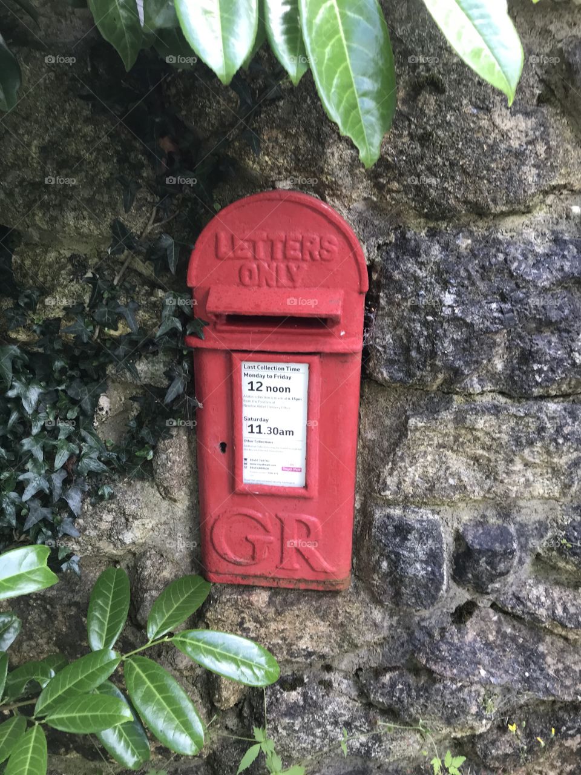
Estimate depth: the red post box seen at (276, 390). (in centimeters) 94.7 cm.
How much farther than the spot at (504, 47) is the post box dome top seen at (279, 246) from the camera? (in centimeters) 29.7 cm.
Where along the depth axis is the post box door panel seen at (276, 424), counting from the camera? (in centimeters) 96.8 cm.
Estimate the distance from the camera to the rough stone block seen at (407, 557). (in centimeters) 102.6 cm.
depth from camera for the spot at (95, 370)
(in centimeters) 100.4 cm.
So how far is the spot at (95, 370) from the red post box seen at (276, 390)? (in centimeters) 25.8 cm.
How long would a straight line from the rough stone block seen at (407, 557) to the post box door panel seen at (276, 424) be? (in centimeters) 27.0 cm.
Is the spot at (147, 123) out past 70 cm from the camera? Yes.
